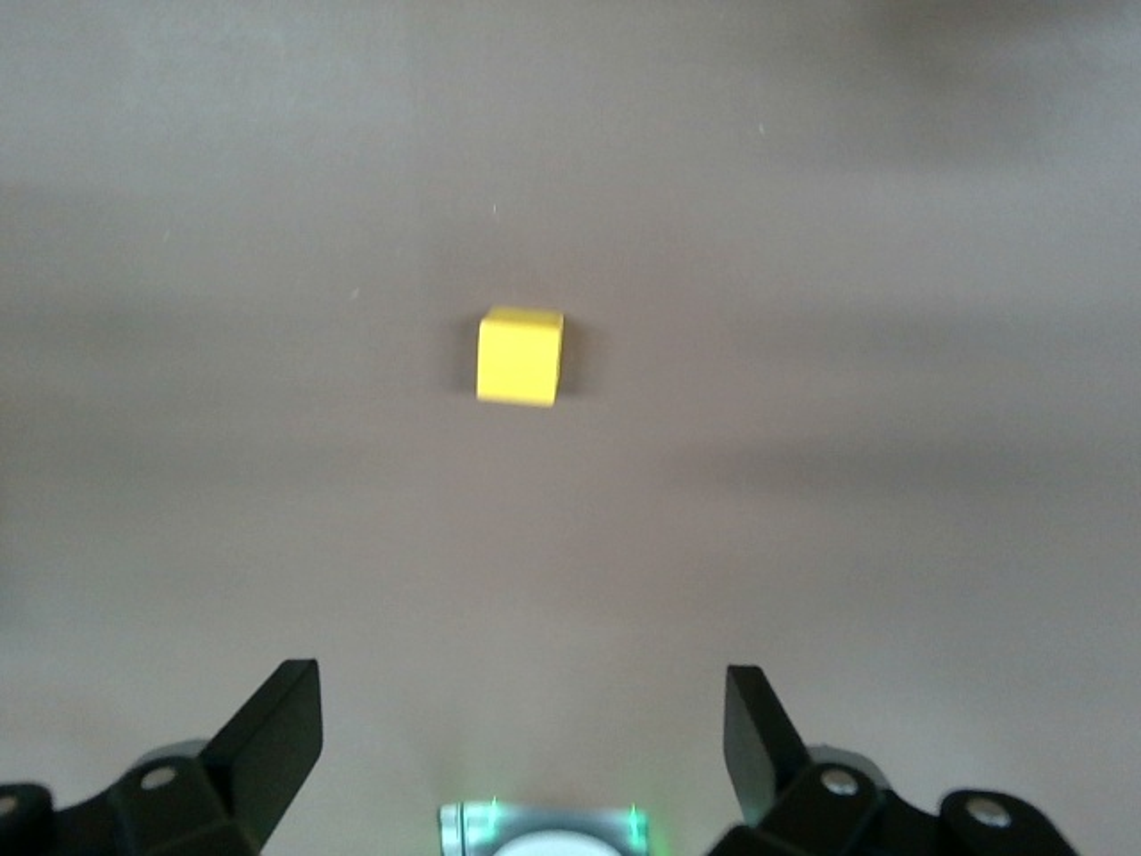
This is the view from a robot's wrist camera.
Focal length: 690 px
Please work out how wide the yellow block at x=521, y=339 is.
I'd say 5 cm.
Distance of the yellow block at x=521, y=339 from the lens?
43 cm or so.
